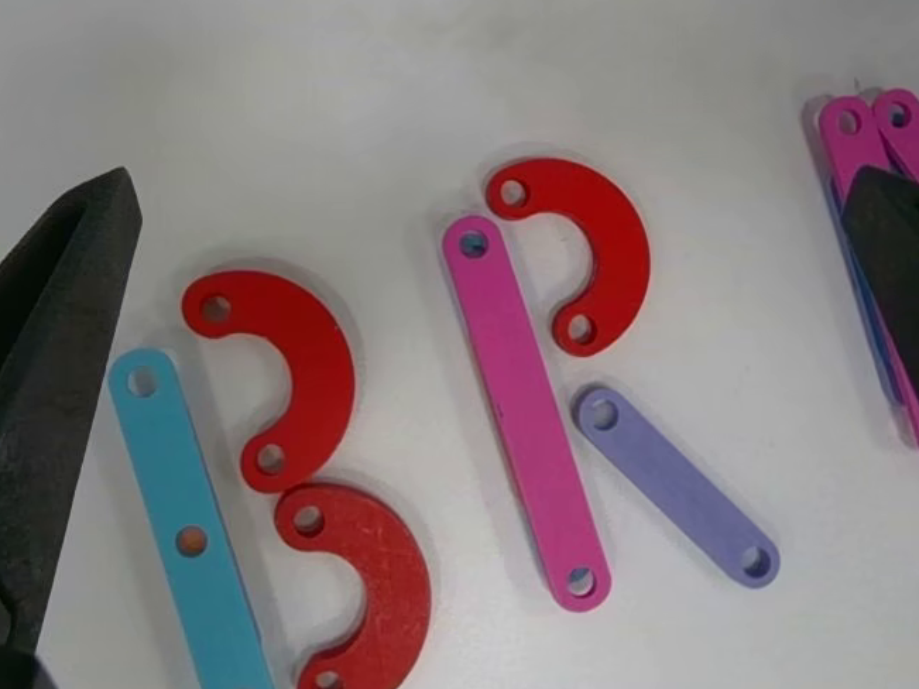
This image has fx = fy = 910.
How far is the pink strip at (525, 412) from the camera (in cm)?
29.2
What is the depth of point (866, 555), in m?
0.312
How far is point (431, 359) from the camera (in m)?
0.301
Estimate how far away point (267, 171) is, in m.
0.302
